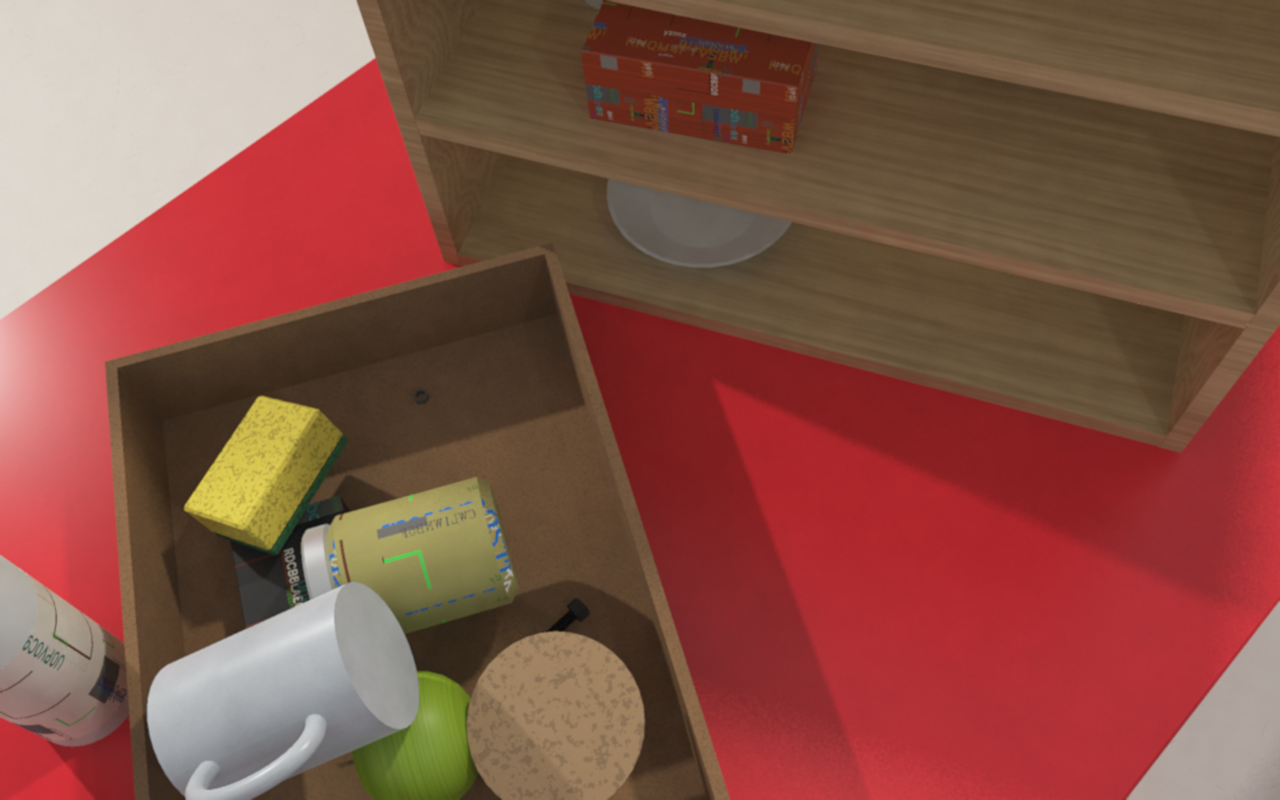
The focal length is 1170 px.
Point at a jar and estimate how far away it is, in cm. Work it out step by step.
Location: (419, 554)
Opposite edges: (308, 592), (506, 537)
Span in pixels = sqrt((506 - 308)^2 + (592 - 537)^2) = 205 px
Real span ≈ 11.3 cm
Distance from the camera = focal length * real span / span in pixels = 1170 * 11.3 / 205 = 64.5 cm
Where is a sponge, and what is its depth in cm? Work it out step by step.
Location: (267, 474)
Opposite edges: (226, 538), (308, 407)
Span in pixels = sqrt((308 - 226)^2 + (538 - 407)^2) = 155 px
Real span ≈ 9.3 cm
Distance from the camera = focal length * real span / span in pixels = 1170 * 9.3 / 155 = 70.2 cm
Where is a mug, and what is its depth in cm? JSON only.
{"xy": [283, 696], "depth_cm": 57.0}
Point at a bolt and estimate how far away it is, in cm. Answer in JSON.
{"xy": [570, 616], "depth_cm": 72.0}
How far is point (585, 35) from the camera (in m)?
0.764
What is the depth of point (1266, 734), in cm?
153.5
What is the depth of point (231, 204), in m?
0.912
